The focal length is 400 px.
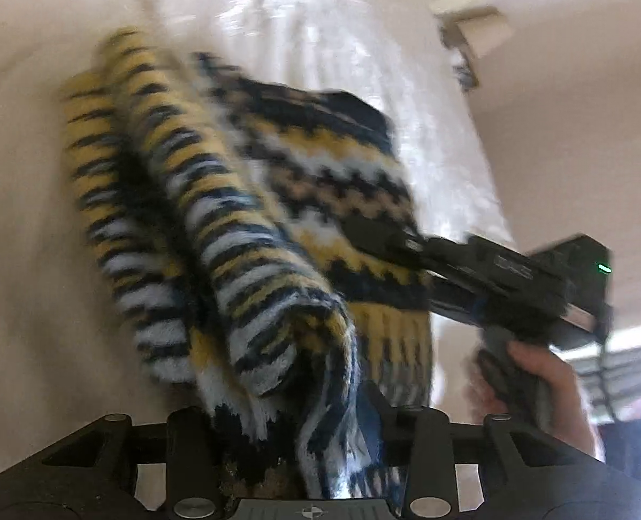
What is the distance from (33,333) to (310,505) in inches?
4.12

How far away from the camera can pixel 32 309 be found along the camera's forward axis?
10.5cm

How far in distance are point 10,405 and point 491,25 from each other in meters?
1.763

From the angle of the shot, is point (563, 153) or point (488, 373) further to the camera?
point (563, 153)

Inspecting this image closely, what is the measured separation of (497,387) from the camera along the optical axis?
0.808 feet

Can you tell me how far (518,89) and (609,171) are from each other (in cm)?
62.5

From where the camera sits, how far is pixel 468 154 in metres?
0.810

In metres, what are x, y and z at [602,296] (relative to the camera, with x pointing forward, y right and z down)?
(0.230, 0.201, 0.020)

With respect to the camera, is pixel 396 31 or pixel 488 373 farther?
pixel 396 31

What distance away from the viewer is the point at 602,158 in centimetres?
157.1

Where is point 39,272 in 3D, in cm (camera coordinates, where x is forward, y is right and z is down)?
(11.0, -9.5, 0.2)

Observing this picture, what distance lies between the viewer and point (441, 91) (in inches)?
30.18

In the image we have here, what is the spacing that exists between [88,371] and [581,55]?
2.226 metres

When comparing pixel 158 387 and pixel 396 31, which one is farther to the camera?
pixel 396 31

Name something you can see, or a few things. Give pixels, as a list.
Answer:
- patterned knit sweater [261, 221]

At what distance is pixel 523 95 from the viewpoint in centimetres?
179.9

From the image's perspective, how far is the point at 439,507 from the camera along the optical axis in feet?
0.186

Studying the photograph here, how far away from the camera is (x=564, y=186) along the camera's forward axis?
1.669 metres
